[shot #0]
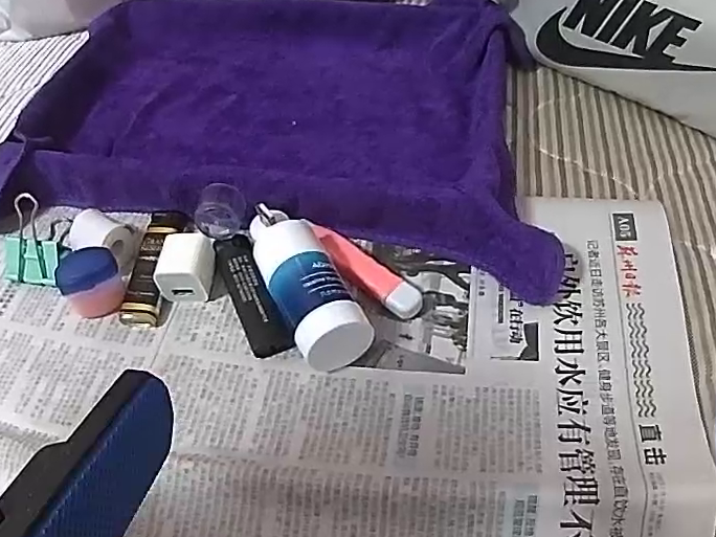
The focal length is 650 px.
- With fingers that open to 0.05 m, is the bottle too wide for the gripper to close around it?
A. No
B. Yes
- A
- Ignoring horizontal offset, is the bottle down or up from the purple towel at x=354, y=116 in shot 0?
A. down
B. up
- A
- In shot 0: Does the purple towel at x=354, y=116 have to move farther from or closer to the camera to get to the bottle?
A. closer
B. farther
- A
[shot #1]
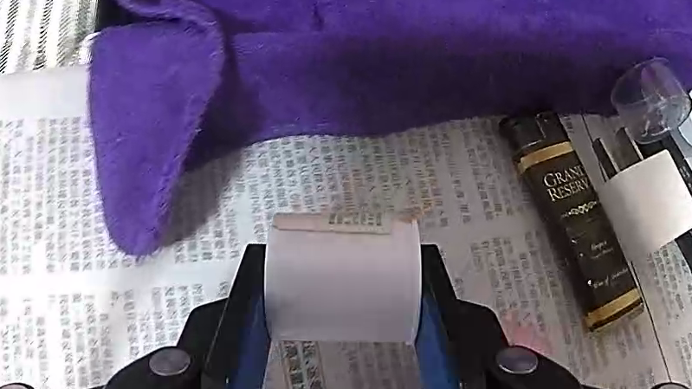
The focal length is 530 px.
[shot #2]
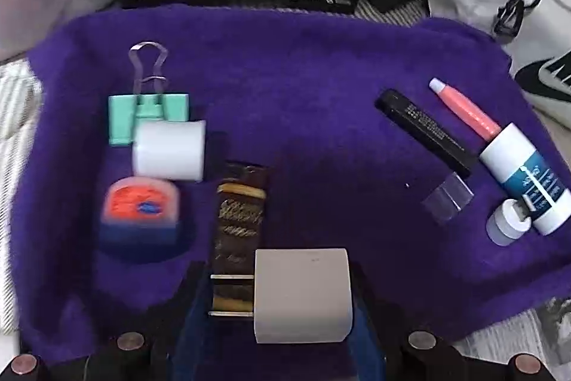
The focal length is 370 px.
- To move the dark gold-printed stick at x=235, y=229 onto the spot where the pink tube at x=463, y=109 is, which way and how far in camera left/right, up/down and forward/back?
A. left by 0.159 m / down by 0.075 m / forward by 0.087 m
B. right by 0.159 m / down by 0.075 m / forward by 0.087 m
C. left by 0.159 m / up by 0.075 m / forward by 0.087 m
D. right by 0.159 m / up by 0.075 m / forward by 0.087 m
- D
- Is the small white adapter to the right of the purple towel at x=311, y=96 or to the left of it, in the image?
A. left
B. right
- B
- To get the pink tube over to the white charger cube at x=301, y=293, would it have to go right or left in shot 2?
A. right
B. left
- B
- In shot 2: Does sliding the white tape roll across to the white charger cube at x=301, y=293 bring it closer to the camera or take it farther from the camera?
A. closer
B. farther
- A
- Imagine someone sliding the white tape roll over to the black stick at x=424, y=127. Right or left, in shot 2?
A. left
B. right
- B
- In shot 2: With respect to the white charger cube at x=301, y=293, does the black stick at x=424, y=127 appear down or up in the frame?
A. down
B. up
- B
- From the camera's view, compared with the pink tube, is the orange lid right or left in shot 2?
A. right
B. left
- B
